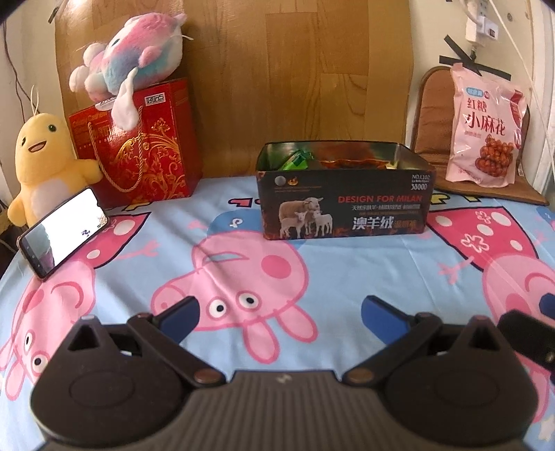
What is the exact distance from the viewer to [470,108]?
32.4 centimetres

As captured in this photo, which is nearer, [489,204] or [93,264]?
[93,264]

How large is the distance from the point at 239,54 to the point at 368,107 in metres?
0.255

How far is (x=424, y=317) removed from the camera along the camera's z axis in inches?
3.64

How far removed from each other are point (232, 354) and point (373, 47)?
0.489m

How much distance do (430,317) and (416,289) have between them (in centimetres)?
14.7

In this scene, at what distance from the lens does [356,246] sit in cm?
27.6

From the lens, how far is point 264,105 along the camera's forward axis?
421 mm

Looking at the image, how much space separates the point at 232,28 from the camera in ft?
1.072

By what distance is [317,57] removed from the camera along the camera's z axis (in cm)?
36.0

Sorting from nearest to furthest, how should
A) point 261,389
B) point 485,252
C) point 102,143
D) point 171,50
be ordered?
1. point 261,389
2. point 485,252
3. point 171,50
4. point 102,143

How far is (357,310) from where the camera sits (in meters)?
0.209

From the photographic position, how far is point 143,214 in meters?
0.357

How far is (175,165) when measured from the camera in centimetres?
37.1

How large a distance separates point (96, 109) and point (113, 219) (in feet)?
0.613

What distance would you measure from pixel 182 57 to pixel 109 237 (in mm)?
336

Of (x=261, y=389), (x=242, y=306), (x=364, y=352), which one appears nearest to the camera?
(x=261, y=389)

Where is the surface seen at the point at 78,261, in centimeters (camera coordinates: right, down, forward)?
(-28.2, 3.2, 27.0)

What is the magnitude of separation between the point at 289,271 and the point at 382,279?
0.091m

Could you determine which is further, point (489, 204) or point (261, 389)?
point (489, 204)

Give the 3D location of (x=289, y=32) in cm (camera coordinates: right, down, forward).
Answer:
(1.0, -34.6, 33.2)

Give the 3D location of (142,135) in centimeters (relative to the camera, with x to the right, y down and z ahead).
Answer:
(-21.9, -15.9, 33.1)
